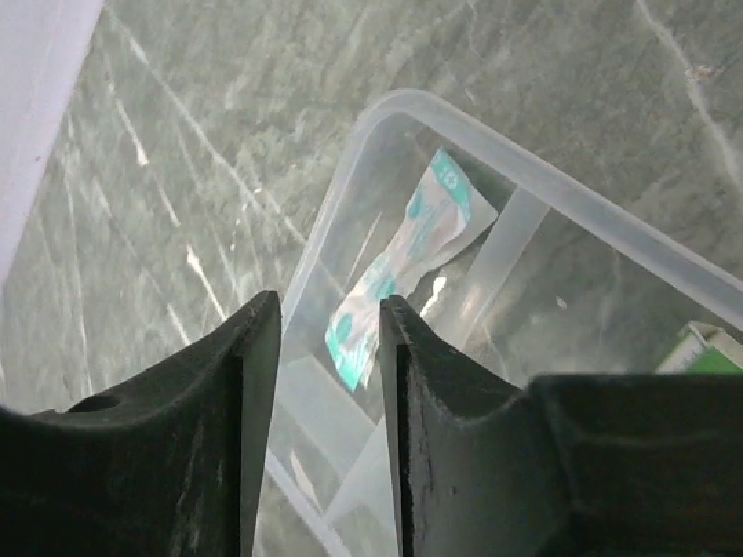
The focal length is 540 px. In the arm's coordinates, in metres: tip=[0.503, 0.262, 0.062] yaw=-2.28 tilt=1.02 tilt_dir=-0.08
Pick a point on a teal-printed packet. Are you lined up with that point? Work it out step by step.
Teal-printed packet: at (445, 213)
Going straight down, the gripper lands at: (436, 278)
Offset right in the picture ≈ 0.004 m
Offset up in the picture ≈ 0.022 m
Picture right, in the arm's axes = (cos(yaw), sin(yaw)) = (cos(-2.28), sin(-2.28)) = (-0.651, -0.759)
Picture up, in the arm's axes = (-sin(yaw), cos(yaw)) = (0.759, -0.651)
Move = offset right × picture right + offset up × picture up = 0.004 × (-0.651, -0.759) + 0.022 × (0.759, -0.651) = (0.014, -0.017) m
Target = tip + move = (0.503, 0.262) + (0.014, -0.017) = (0.517, 0.245) m
Distance to move = √(0.014² + (-0.017)²) = 0.022 m
Lined up (within 0.02 m)? 0.022 ≥ 0.02, so no
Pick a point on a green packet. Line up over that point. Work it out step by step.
Green packet: at (706, 350)
Going straight down, the gripper lands at: (436, 278)
Offset right in the picture ≈ 0.080 m
Offset up in the picture ≈ -0.005 m
Picture right, in the arm's axes = (cos(yaw), sin(yaw)) = (cos(-2.28), sin(-2.28)) = (-0.651, -0.759)
Picture up, in the arm's axes = (-sin(yaw), cos(yaw)) = (0.759, -0.651)
Move = offset right × picture right + offset up × picture up = 0.080 × (-0.651, -0.759) + (-0.005) × (0.759, -0.651) = (-0.056, -0.057) m
Target = tip + move = (0.503, 0.262) + (-0.056, -0.057) = (0.447, 0.205) m
Distance to move = √((-0.056)² + (-0.057)²) = 0.080 m
Lined up before moving (within 0.02 m)? 0.080 ≥ 0.02, so no
